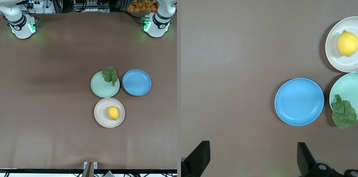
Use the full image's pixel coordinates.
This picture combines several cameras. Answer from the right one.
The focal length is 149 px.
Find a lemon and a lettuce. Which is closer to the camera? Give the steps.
Lemon: pixel (347, 43), depth ≈ 50.4 cm
Lettuce: pixel (344, 113), depth ≈ 59.1 cm
Depths: 50.4 < 59.1
Closer to the camera: lemon
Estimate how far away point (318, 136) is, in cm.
64.4
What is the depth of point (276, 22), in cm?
54.9
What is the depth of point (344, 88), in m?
0.595
